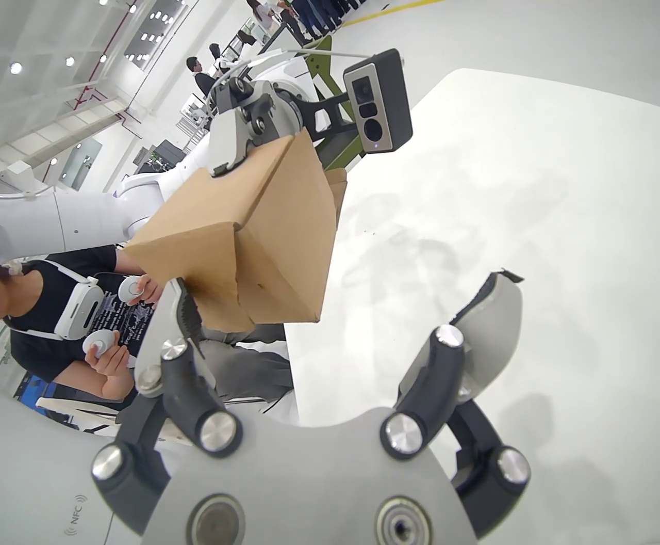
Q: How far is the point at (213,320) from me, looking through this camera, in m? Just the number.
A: 0.148
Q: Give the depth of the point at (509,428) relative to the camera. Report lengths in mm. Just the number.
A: 205
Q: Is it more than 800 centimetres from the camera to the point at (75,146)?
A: Nope.
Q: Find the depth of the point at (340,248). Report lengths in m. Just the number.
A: 0.490
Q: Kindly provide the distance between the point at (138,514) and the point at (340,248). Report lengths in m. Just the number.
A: 0.455
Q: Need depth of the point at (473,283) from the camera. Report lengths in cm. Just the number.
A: 28.6
